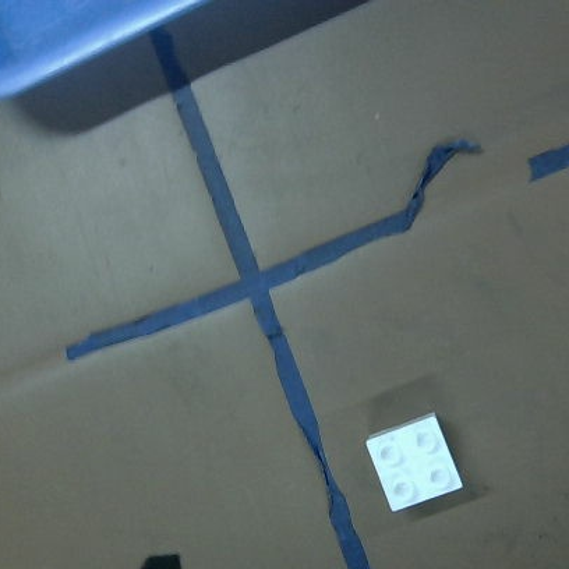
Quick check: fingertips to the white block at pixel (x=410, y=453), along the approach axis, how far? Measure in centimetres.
11.2

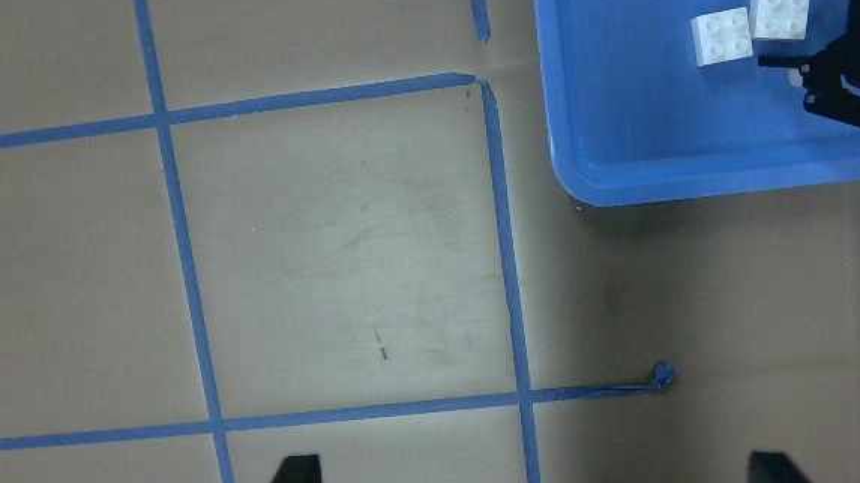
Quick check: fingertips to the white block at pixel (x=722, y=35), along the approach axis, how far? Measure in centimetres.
31.5

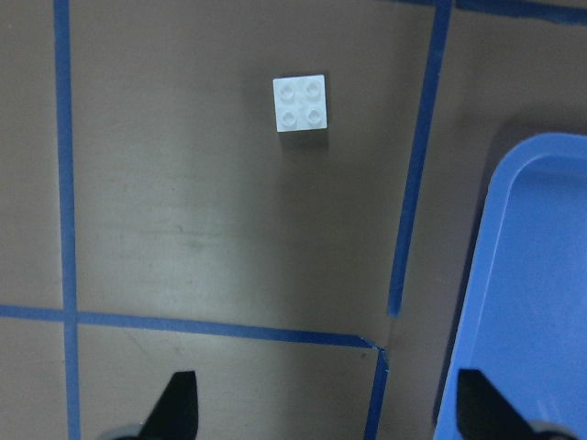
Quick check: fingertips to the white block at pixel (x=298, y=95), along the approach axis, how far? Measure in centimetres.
13.5

